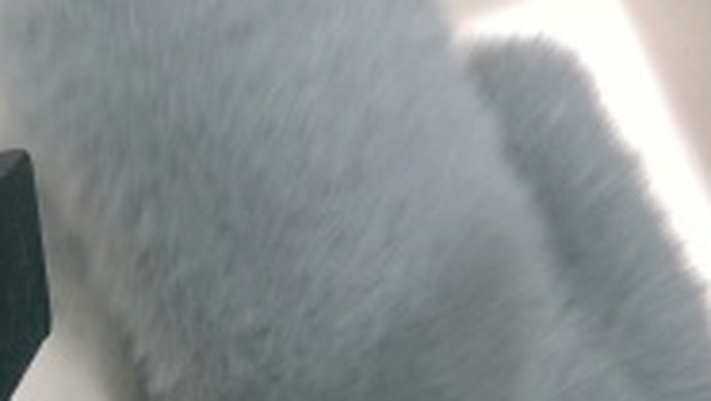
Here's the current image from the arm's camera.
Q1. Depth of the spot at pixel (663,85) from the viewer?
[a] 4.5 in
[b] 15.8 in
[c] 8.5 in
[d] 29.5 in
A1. [c] 8.5 in

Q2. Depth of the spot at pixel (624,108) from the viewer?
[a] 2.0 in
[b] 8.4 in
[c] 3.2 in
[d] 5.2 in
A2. [b] 8.4 in

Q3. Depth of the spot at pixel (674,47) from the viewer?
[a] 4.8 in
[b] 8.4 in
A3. [b] 8.4 in

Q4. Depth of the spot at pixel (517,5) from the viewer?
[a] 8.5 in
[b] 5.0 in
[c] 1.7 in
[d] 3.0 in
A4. [a] 8.5 in

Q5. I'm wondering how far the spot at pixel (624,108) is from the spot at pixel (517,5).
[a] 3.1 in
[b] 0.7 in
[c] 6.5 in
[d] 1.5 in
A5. [d] 1.5 in

